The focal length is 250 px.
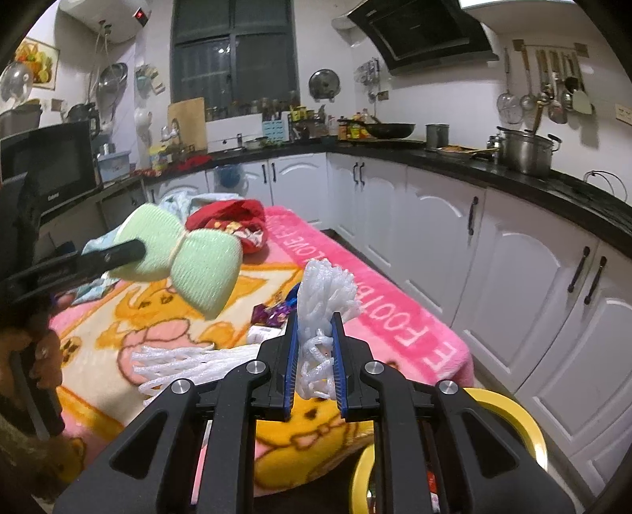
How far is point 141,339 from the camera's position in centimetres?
31.5

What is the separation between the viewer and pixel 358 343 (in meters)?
0.097

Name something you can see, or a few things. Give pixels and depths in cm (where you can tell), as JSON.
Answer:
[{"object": "microwave", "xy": [49, 166]}, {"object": "black countertop", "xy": [513, 177], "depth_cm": 50.5}, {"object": "black range hood", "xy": [423, 34]}, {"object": "dark window", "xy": [233, 53]}]

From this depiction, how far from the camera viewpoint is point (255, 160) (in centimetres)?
146.9

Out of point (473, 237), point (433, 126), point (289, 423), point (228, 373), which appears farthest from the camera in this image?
point (433, 126)

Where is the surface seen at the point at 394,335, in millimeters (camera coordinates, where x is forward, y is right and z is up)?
(319, 110, -109)

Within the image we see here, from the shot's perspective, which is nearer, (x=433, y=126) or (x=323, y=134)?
(x=433, y=126)

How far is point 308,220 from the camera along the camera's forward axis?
5.807ft

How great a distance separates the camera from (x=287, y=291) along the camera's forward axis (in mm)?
428

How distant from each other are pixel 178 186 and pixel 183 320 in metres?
1.299

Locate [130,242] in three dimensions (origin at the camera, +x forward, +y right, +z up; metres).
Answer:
(0.163, -0.156, 0.013)

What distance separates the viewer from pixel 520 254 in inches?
19.91

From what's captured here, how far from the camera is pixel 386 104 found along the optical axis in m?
1.631

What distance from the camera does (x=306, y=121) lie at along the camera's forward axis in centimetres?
187.3

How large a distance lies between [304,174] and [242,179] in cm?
41.9

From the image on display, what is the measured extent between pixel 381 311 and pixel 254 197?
1.375 m

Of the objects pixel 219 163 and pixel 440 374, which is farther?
pixel 219 163

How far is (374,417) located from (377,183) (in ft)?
3.935
